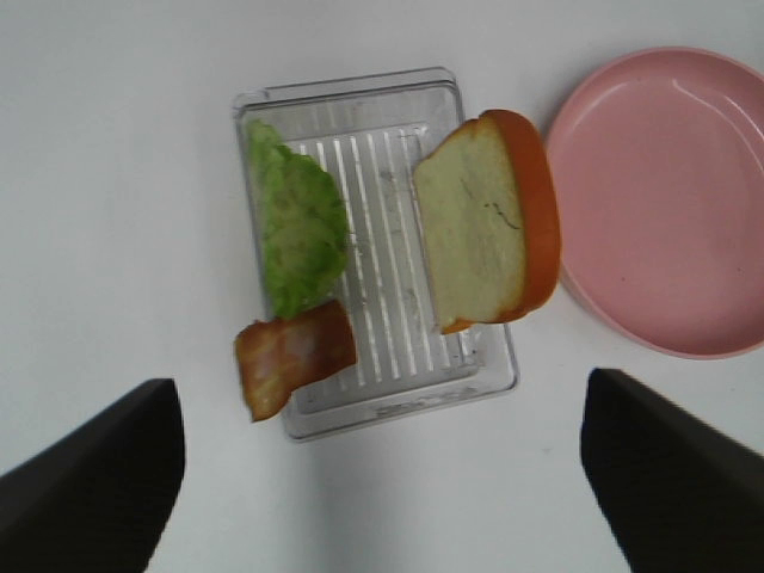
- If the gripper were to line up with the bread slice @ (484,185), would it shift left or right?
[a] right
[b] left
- a
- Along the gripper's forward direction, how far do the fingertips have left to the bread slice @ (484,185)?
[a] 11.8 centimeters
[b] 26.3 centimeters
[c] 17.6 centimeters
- c
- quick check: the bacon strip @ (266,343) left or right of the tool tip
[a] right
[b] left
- b
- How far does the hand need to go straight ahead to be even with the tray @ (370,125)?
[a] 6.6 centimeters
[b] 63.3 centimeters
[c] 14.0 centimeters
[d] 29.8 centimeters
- d
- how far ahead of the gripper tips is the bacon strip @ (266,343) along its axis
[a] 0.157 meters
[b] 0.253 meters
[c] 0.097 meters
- a
